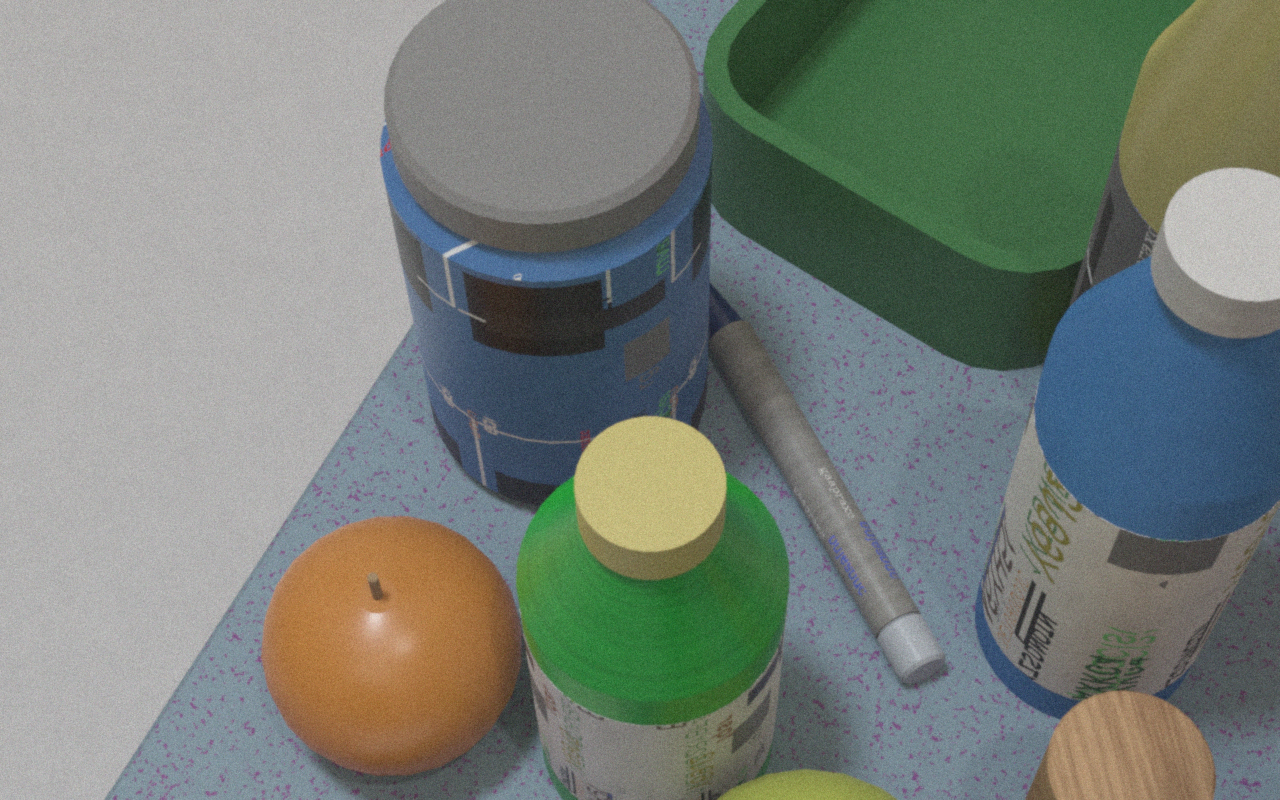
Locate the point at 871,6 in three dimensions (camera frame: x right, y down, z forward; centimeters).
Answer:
(7.1, -12.1, 65.0)

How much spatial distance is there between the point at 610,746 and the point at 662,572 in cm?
6.5

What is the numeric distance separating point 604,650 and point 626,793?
0.069 metres

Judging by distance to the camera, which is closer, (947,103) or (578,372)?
(578,372)

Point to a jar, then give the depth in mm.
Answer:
[550,227], 454 mm

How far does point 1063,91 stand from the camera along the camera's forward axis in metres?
0.633

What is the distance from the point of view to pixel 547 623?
17.45 inches

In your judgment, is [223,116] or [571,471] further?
[223,116]

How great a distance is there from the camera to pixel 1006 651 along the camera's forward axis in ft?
1.736

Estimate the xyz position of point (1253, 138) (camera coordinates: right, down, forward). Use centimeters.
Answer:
(12.7, -5.4, 43.8)

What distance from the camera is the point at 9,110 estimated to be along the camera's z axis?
1.466 meters

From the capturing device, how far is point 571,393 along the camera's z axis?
0.510m

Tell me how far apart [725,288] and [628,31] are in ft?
0.461

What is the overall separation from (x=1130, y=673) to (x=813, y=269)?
155 mm

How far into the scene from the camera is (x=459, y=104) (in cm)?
46.6

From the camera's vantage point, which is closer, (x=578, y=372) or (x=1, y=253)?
(x=578, y=372)

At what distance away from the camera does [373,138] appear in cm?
144.9

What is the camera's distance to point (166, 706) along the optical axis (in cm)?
54.5
